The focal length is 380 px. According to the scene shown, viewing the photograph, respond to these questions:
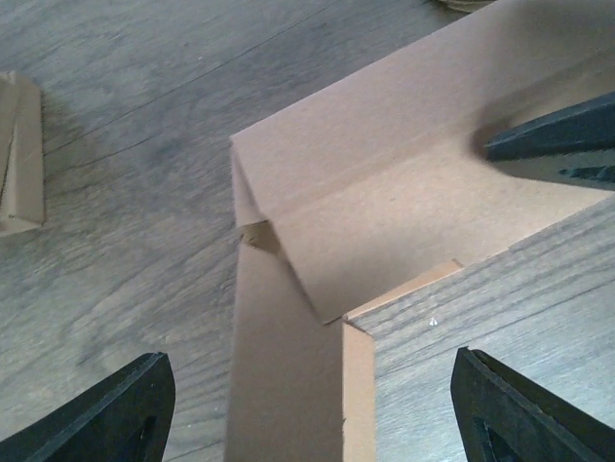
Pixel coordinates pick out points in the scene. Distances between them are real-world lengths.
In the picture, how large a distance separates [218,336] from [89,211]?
0.528ft

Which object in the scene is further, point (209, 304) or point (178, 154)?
point (178, 154)

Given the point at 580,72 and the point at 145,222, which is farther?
the point at 145,222

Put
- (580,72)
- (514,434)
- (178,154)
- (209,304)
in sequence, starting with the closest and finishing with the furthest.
(514,434) → (580,72) → (209,304) → (178,154)

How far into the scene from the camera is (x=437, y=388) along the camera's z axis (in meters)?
0.272

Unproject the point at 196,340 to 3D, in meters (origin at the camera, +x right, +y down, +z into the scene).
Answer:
(-0.088, 0.087, 0.303)

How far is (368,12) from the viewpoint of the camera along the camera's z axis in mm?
329

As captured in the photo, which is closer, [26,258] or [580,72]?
[580,72]

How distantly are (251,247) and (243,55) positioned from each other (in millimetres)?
287

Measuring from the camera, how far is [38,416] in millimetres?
310

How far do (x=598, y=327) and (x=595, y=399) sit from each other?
4.8cm

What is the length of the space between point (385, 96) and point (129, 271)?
0.285 meters

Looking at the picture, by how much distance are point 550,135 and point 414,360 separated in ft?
0.771

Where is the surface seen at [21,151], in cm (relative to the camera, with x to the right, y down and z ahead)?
(-24.3, -6.8, 32.4)

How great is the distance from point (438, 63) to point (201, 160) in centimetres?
25.8

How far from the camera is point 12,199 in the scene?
310mm

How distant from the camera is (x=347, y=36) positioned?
1.077 ft

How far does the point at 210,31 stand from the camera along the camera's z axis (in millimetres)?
348

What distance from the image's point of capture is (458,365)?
9.1 cm

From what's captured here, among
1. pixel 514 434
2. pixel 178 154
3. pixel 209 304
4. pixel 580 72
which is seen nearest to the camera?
pixel 514 434

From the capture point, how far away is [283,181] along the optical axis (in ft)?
0.324

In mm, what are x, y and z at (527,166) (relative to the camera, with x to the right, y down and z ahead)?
(49, -15, 84)

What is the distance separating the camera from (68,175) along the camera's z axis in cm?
34.3
